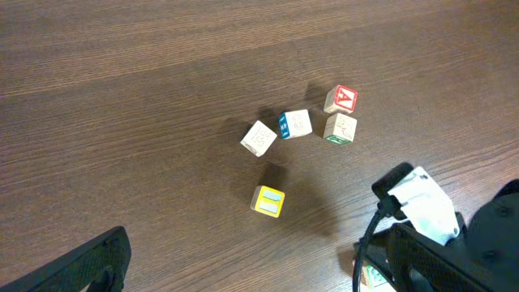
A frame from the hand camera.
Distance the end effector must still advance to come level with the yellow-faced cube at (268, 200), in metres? 0.176 m
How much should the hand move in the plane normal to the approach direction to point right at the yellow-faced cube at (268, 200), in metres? right by 0.010 m, down by 0.119 m
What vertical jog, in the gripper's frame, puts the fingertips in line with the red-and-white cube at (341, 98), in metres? down by 0.025 m
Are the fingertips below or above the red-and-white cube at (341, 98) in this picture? below
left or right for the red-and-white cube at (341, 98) right
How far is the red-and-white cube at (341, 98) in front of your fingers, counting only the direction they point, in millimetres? 271 mm
